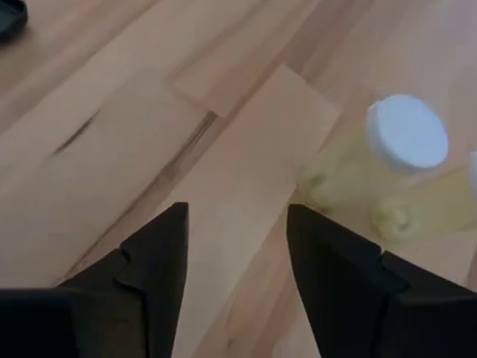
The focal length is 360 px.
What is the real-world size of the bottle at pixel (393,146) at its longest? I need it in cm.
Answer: 6.5 centimeters
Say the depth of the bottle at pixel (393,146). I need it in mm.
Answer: 113 millimeters
